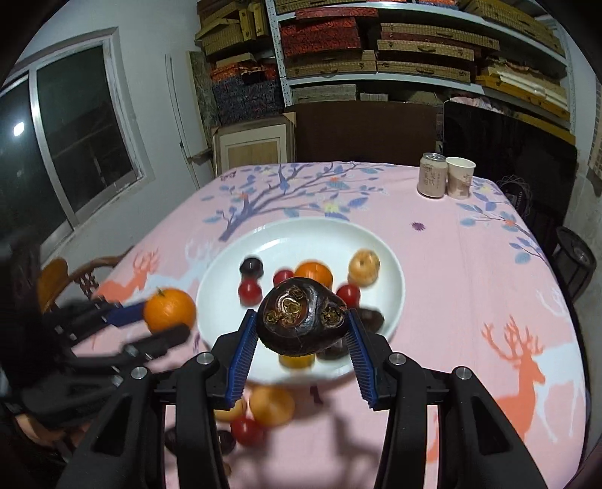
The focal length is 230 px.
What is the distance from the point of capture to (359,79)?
3.205 ft

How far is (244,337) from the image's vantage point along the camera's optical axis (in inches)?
3.81

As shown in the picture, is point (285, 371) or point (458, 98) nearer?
point (285, 371)

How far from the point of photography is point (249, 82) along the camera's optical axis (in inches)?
50.59

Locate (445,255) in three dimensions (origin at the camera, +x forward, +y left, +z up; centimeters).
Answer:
(31.1, -22.2, 0.1)

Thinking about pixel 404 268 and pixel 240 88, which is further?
pixel 240 88

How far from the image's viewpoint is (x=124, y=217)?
3.454 ft

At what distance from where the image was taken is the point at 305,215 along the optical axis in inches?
17.61

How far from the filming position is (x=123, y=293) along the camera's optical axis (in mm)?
331

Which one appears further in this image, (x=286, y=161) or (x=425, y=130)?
(x=286, y=161)

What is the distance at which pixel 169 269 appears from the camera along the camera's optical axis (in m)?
0.371

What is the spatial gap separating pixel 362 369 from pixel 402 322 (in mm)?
189

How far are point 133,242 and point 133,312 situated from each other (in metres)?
1.332

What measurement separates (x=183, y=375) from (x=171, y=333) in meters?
0.087

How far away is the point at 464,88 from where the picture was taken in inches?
30.18

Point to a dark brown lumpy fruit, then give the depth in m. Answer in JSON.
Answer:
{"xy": [301, 320], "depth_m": 0.107}

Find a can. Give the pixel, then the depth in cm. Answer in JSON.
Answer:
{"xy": [433, 175], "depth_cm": 41.1}

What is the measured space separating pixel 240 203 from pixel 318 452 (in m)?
0.500

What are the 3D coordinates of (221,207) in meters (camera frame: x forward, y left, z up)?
(0.521, 0.194, 0.117)
